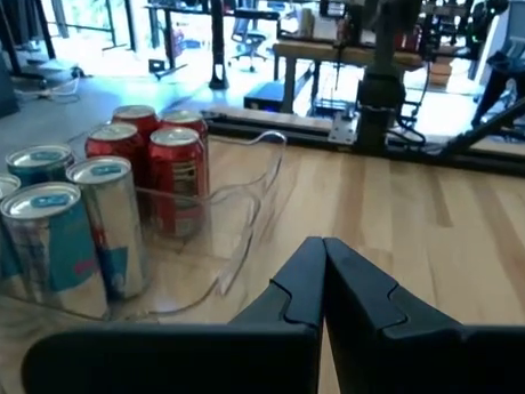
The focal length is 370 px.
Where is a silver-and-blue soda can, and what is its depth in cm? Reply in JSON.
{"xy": [38, 163], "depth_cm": 33.0}
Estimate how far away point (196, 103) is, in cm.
348.5
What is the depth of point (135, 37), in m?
4.343
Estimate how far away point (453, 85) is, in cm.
371.2
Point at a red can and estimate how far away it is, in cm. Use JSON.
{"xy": [177, 161], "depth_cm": 42.3}
